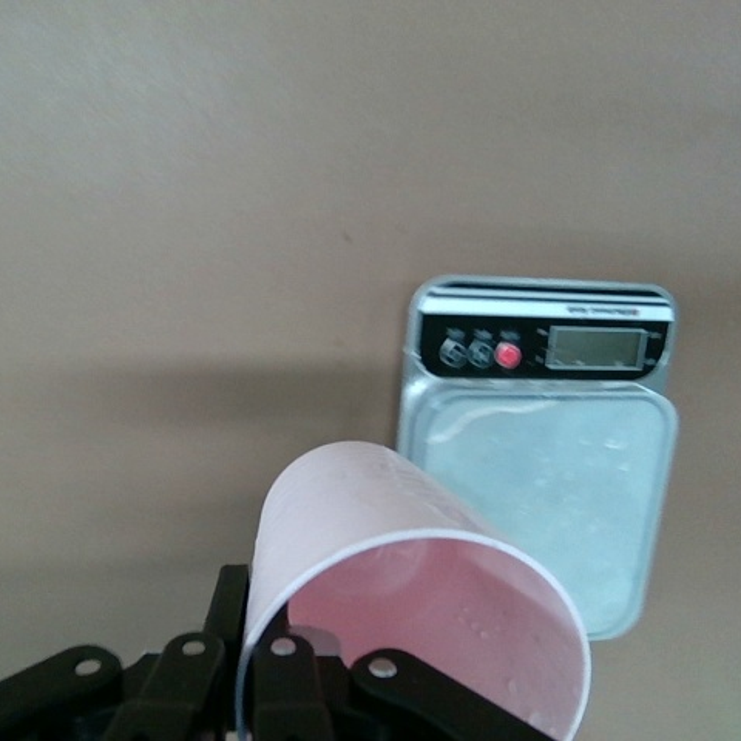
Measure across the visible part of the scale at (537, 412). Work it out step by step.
Actual size ~ 14.5 cm
Opposite edges: (399, 445), (668, 465)
Apparent size = sqrt((668 - 399)**2 + (465 - 445)**2) = 270 px
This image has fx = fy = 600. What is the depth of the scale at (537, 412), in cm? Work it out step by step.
Depth = focal length * actual size / apparent size = 600 * 14.5 / 270 = 32.2 cm
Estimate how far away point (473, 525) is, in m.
0.138
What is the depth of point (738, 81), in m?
0.306
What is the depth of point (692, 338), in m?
0.338
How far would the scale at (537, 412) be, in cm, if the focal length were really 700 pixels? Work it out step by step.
Depth = focal length * actual size / apparent size = 700 * 14.5 / 270 = 37.6 cm
